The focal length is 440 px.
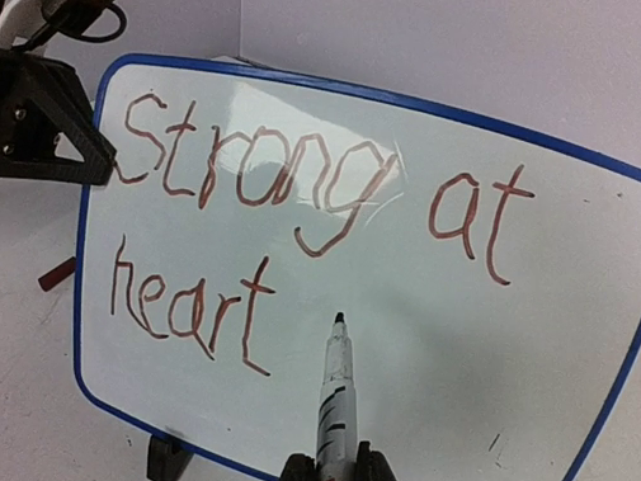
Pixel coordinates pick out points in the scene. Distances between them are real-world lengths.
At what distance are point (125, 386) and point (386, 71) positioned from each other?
0.581m

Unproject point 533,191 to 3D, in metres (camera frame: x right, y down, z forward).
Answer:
(0.087, -0.021, 0.165)

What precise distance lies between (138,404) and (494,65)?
21.97 inches

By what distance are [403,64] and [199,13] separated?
1.266 feet

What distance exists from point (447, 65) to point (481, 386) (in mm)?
512

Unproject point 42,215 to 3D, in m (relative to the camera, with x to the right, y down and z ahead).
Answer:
(-0.297, -0.029, 0.404)

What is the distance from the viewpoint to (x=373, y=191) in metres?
0.181

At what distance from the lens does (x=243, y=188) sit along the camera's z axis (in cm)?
19.5

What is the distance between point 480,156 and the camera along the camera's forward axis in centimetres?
16.8

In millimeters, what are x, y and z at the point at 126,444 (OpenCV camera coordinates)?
(-127, 132, 245)

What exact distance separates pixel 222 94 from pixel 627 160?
512 mm

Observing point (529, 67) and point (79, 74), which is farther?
point (79, 74)

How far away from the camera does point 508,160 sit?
16.6cm

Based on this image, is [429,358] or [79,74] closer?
[429,358]

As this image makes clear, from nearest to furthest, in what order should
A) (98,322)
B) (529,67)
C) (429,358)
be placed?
(429,358)
(98,322)
(529,67)

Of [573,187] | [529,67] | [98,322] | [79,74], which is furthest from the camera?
[79,74]

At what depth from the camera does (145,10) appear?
62.3cm

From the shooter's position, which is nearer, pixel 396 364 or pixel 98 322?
pixel 396 364

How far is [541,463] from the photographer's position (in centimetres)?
18.0

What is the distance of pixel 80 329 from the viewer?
0.232m

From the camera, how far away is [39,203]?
418mm

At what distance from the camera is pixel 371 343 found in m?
0.191

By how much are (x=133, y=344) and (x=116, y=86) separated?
0.457 ft
